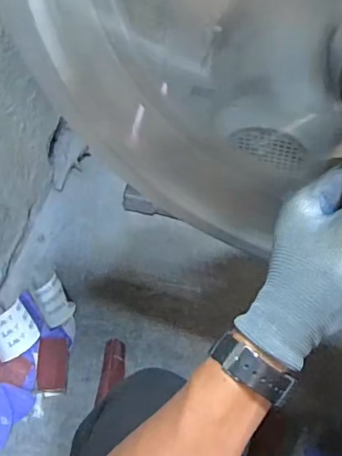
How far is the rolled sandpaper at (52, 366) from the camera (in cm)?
88.6
